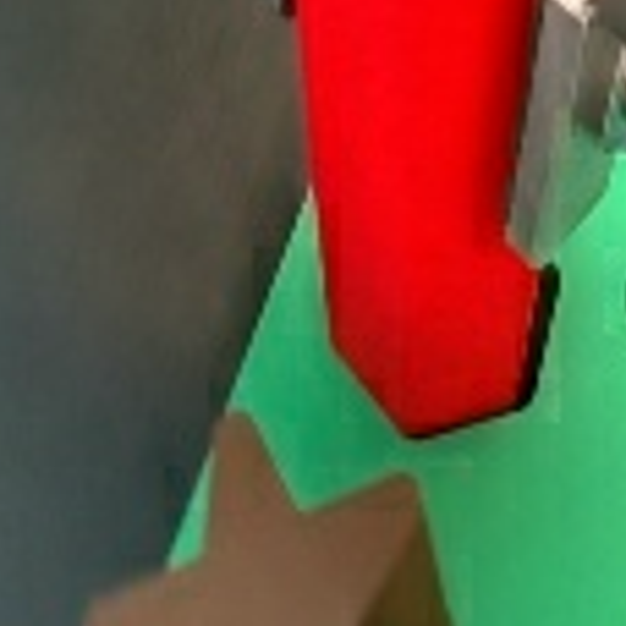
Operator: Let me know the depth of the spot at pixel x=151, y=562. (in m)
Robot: Close to 0.221 m.
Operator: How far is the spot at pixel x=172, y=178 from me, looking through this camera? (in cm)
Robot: About 23.6 cm.
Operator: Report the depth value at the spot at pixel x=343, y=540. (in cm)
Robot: The camera is 13.1 cm from the spot at pixel x=343, y=540.
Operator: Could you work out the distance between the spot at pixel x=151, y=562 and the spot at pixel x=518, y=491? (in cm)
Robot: Somewhere around 9.5 cm.
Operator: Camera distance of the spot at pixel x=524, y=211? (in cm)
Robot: Maybe 13.4 cm.
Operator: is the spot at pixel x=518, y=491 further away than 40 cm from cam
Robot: no
